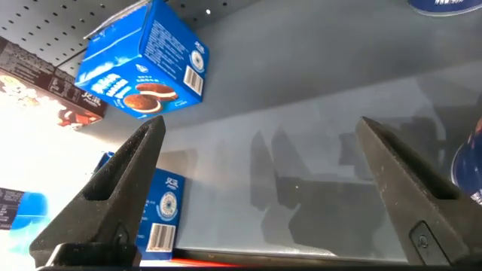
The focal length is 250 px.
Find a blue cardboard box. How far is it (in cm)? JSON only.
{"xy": [144, 64], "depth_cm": 22.6}
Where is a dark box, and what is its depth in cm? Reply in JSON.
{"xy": [38, 86], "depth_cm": 31.9}
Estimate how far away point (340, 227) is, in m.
0.174
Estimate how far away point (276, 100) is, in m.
0.242
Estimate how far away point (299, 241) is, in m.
0.183
